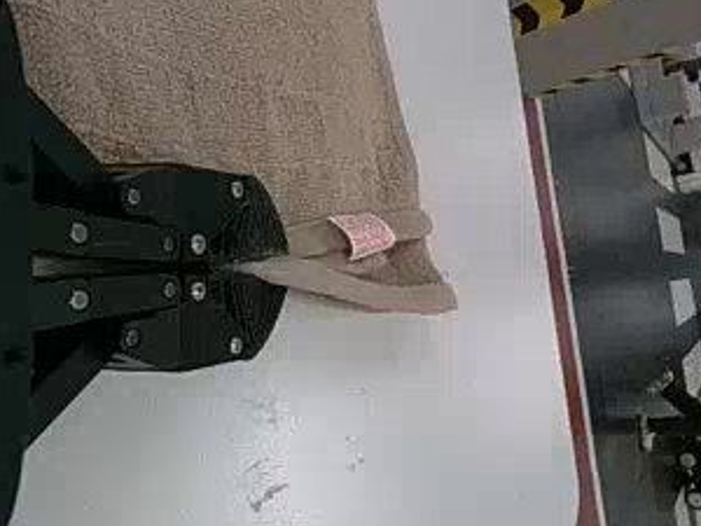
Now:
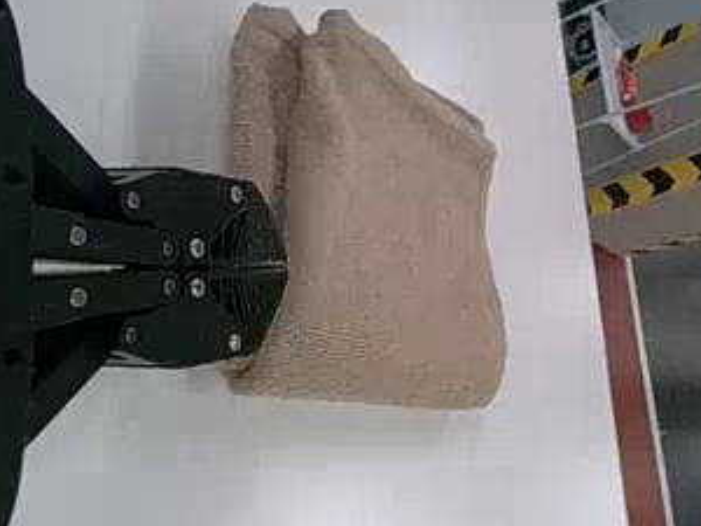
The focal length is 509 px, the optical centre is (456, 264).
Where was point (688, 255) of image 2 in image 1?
[595, 107]
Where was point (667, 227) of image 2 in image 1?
[576, 60]
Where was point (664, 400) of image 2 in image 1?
[571, 241]
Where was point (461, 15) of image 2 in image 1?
out of view
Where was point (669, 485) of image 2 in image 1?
[575, 314]
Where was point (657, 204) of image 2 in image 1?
[567, 30]
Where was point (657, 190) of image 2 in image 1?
[568, 11]
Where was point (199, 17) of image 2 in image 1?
out of view
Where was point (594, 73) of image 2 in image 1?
out of view
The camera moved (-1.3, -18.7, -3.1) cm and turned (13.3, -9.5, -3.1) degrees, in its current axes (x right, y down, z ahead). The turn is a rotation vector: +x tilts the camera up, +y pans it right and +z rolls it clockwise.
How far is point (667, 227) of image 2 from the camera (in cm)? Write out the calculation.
Match in image 1: (576, 60)
Lens distortion: small
Corrected for the turn = (576, 60) rotated by (-13.3, 9.5, 3.1) degrees = (667, 189)
Shift in y = 189 - 227 = -38 px
Pixels from centre = 189 - 264 = -75 px
Depth = (focal length * move down - pixels from centre * move ahead) / shift = (509 * (-18.7) - (-75) * (-3.1)) / (-38) = (-9518.3 - 232.5) / (-38) = -9750.8 / (-38) = 256.6 cm
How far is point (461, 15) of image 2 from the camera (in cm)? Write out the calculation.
Match in image 1: out of view, so can't triangulate
Depth ≈ 49.0 cm
